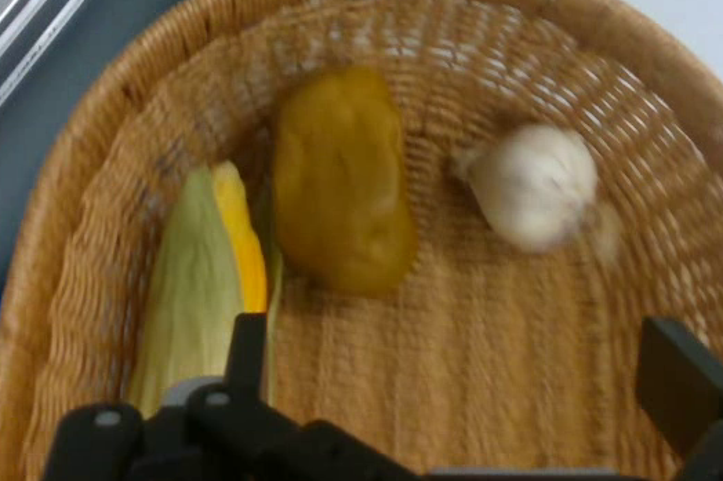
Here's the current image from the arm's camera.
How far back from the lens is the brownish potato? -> 30.4 centimeters from the camera.
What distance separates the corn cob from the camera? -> Its depth is about 28.7 centimeters.
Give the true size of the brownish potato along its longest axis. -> Estimated 8.8 centimeters.
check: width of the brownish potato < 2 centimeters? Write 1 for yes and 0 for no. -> 0
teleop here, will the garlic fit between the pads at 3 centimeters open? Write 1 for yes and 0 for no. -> 0
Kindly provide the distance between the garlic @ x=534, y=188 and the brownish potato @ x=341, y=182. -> Looks like 7.4 centimeters.
